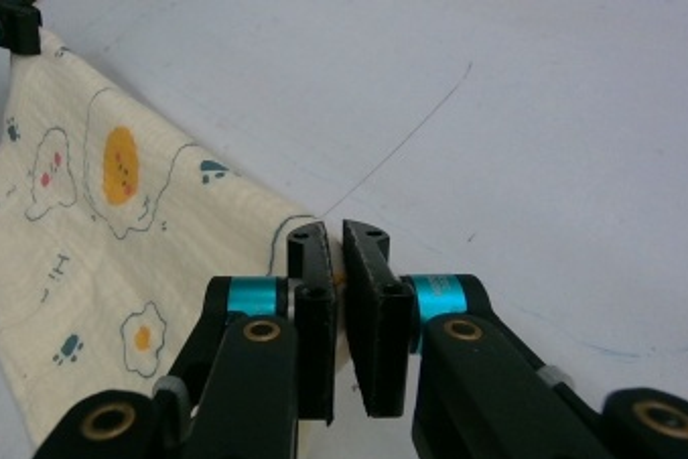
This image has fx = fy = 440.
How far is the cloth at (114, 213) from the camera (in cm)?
20.7
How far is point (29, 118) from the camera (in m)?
0.281
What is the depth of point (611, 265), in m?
0.146
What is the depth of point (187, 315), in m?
0.178
